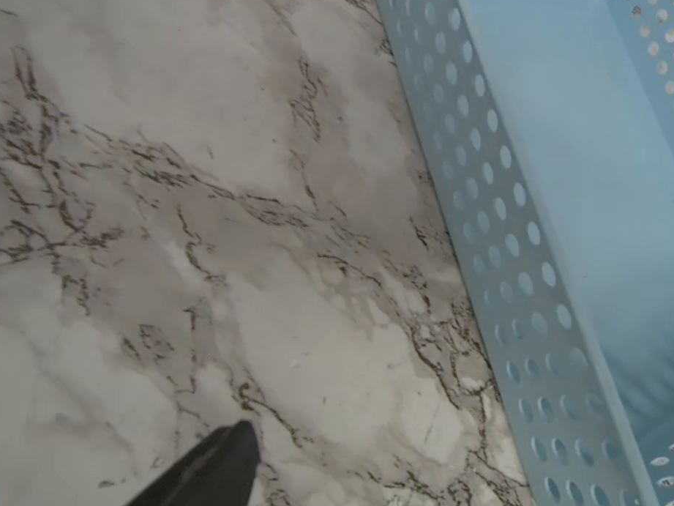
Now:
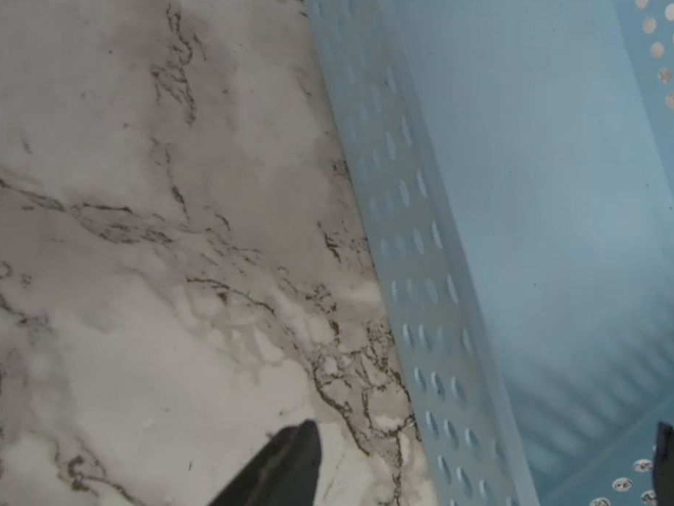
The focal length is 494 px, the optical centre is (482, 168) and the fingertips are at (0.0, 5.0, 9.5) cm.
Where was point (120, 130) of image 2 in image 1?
[270, 144]
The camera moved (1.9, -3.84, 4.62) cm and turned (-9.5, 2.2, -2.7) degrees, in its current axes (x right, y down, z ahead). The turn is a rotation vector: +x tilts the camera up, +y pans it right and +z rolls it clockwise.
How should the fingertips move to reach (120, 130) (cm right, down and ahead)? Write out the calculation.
In image 1: (270, 144)
Lens distortion: small
Without the rotation = (270, 144) rotated by (9.5, -2.2, 2.7) degrees = (245, 48)
Parallax in x = 245 - 120 = 125 px
Pixels from centre = 245 - 482 = -237 px
Depth = (focal length * move right - pixels from centre * move ahead) / parallax = (494 * 1.9 - (-237) * 4.62) / 125 = (938.6 - (-1094.94)) / 125 = 2033.54 / 125 = 16.3 cm
Right of the camera = (x - centre x) * depth / focal length = (120 - 482) * 16.3 / 494 = -11.9 cm
Down from the camera = (y - centre y) * depth / focal length = (130 - 168) * 16.3 / 494 = -1.3 cm
Offset = (right, down, depth) - fingertips = (-11.9, -1.3, 16.3) - (0.0, 5.0, 9.5) = (-11.9, -6.3, 6.8) cm
Between the fingers? no
